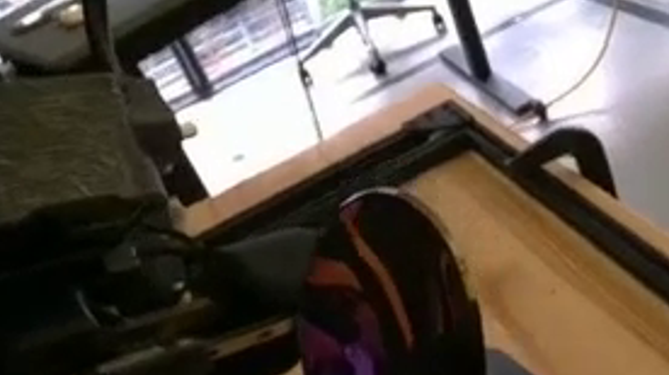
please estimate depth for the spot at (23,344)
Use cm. 17.1 centimetres
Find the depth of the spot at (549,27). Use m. 3.504 metres
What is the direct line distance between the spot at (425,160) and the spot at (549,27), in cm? 291.3 centimetres
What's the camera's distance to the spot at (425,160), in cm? 80.4 centimetres
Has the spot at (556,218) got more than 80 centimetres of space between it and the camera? nope
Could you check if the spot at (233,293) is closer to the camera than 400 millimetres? yep
